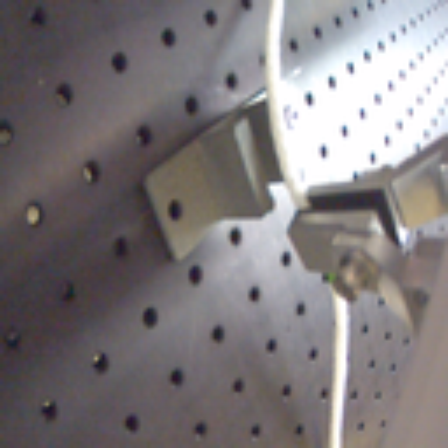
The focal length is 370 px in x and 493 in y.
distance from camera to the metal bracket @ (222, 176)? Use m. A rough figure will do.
0.15 metres
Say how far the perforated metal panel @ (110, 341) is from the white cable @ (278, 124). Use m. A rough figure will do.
0.09 metres
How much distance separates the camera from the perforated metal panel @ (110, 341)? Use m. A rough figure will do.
0.13 metres
